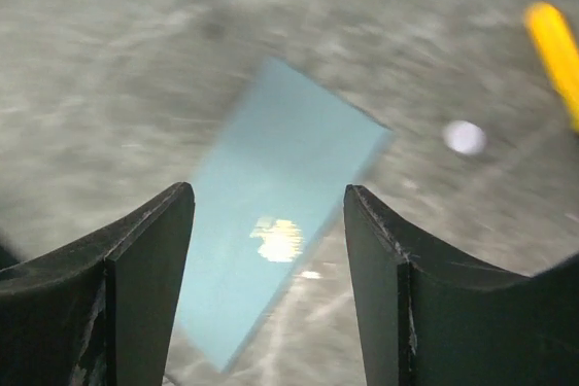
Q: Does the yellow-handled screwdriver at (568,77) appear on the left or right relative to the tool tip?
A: right
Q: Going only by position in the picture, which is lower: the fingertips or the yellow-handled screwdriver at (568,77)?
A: the fingertips
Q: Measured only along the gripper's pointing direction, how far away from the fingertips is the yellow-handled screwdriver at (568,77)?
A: 0.116 m
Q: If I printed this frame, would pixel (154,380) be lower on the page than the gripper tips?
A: yes
